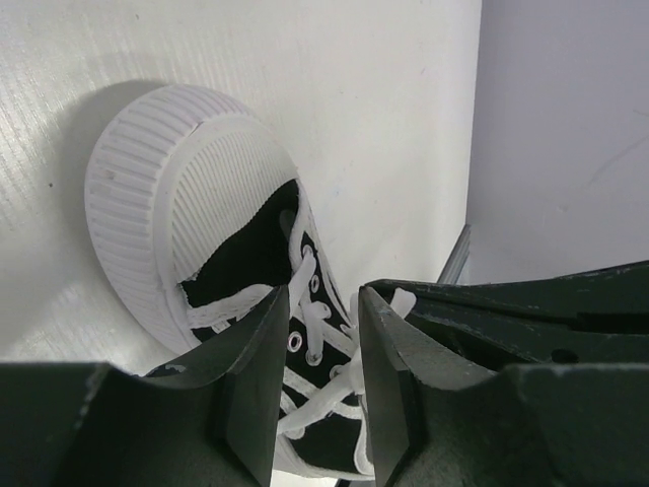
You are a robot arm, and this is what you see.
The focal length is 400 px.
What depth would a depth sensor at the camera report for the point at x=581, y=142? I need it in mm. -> 671 mm
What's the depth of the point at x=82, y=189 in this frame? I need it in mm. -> 133 mm
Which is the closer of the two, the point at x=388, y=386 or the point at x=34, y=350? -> The point at x=388, y=386
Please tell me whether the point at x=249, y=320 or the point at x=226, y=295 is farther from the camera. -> The point at x=226, y=295
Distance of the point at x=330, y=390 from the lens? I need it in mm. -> 171 mm
